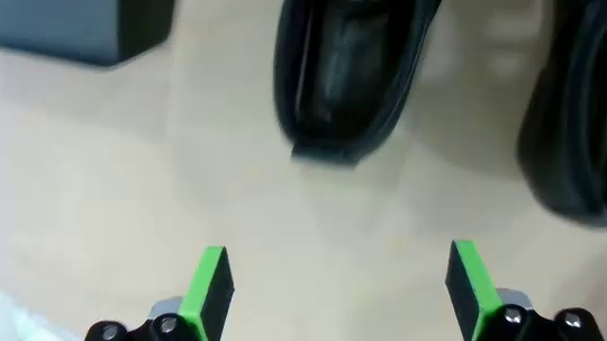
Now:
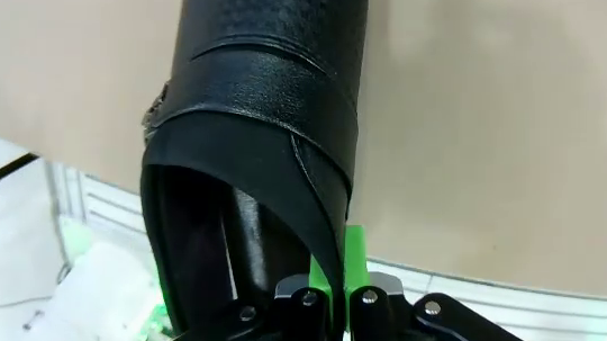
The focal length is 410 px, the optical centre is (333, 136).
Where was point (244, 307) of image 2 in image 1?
on the gripper
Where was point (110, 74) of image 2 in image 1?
[17, 249]
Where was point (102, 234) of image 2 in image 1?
[42, 325]
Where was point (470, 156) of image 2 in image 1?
hidden
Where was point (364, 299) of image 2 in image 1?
on the gripper
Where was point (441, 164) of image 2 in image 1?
hidden
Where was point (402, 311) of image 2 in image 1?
on the gripper
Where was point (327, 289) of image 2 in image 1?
on the gripper
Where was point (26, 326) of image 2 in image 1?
out of view
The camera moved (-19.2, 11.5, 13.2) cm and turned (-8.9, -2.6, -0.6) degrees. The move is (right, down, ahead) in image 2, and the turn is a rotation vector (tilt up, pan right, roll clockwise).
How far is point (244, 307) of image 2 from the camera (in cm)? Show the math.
Same point in image 1: it moves with the camera, so can't triangulate
Depth by eye ≈ 10.0 cm
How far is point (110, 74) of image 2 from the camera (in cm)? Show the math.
Same point in image 1: (17, 249)
Lens distortion: too large to triangulate
Depth by eye ≈ 26.5 cm
